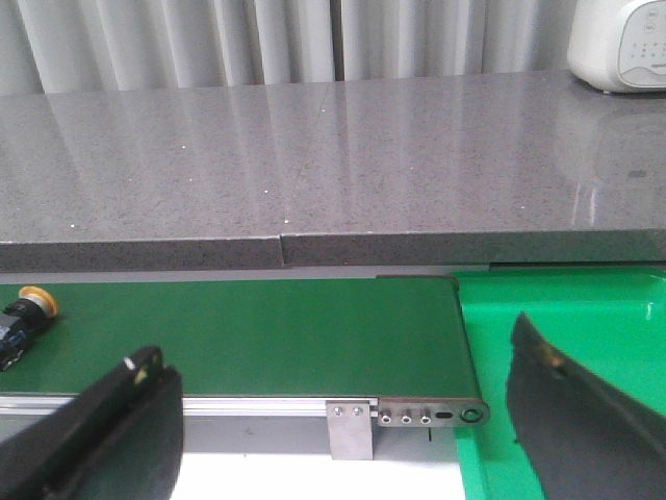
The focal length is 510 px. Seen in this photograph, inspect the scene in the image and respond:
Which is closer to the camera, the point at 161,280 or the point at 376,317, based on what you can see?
the point at 376,317

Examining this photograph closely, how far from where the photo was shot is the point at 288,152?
2.437 ft

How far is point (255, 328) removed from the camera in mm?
457

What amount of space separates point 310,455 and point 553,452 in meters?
0.362

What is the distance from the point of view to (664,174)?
602 mm

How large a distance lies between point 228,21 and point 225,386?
84.2cm

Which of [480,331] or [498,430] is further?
[480,331]

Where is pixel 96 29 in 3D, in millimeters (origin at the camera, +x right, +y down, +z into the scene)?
(-491, -438, 1089)

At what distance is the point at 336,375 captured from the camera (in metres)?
0.405

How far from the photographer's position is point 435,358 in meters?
0.412

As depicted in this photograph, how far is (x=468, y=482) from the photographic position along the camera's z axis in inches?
14.48

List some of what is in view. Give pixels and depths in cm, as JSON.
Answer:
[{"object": "green tray", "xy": [583, 314], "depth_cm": 54.3}]

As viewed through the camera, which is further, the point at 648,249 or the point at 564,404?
the point at 648,249

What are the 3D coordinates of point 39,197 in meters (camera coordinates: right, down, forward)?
(-0.374, -0.052, 0.665)

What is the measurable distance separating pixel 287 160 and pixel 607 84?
1.785ft

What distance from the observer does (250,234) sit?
54.8 cm

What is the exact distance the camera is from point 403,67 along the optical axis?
3.419 ft

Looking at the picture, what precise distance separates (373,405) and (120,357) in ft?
0.718
